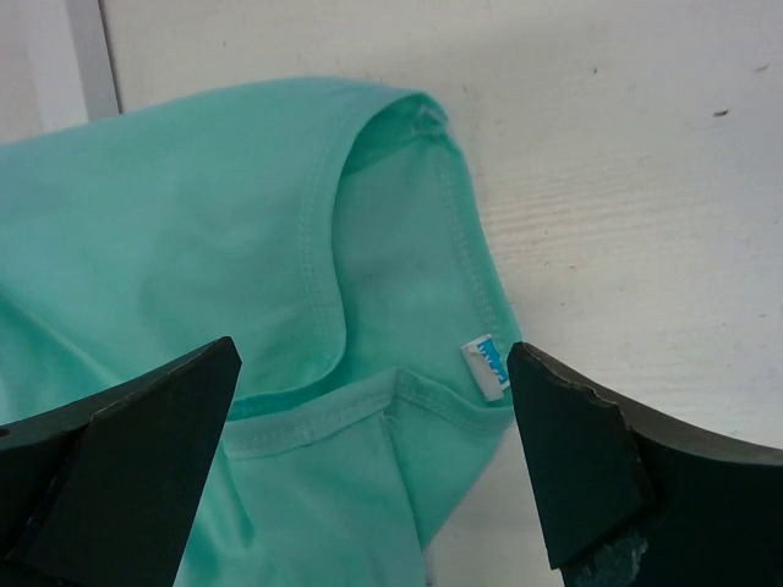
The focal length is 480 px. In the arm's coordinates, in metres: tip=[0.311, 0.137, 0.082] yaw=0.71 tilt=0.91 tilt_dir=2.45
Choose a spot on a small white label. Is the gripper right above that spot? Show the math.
Small white label: pixel (485, 361)
Going straight down, the gripper lands at: (410, 338)
Offset right in the picture: about 0.033 m
Offset up in the picture: about -0.009 m
Picture right, in the arm's axes = (cos(yaw), sin(yaw)) = (cos(0.71), sin(0.71)) = (0.758, 0.652)
Picture up, in the arm's axes = (-sin(yaw), cos(yaw)) = (-0.652, 0.758)
Move = offset right * picture right + offset up * picture up = 0.033 * (0.758, 0.652) + (-0.009) * (-0.652, 0.758) = (0.031, 0.015) m
New position = tip + move = (0.311, 0.137) + (0.031, 0.015) = (0.342, 0.152) m
Length of the move = sqrt(0.031^2 + 0.015^2) = 0.034 m
Lined up (within 0.02 m)? 0.034 >= 0.02, so no
